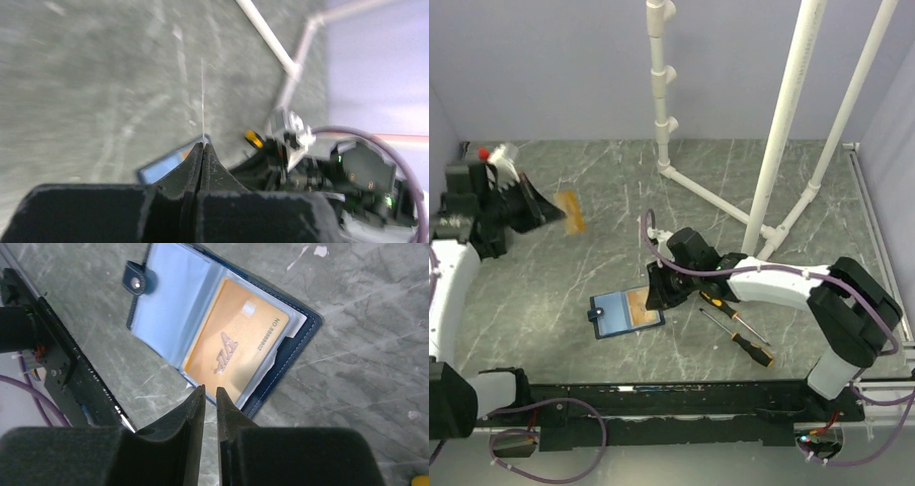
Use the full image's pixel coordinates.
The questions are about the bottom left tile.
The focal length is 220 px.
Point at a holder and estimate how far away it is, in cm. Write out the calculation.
Pixel: (169, 309)
Edge pixels: (171, 365), (242, 268)
Span in pixels = √((242 - 171)² + (365 - 268)²) = 120 px
Physical span ≈ 10.1 cm
Distance = focal length · physical span / span in pixels = 220 · 10.1 / 120 = 18.5 cm
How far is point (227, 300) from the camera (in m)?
0.16
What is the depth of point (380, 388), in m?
0.13
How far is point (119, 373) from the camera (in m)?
0.26
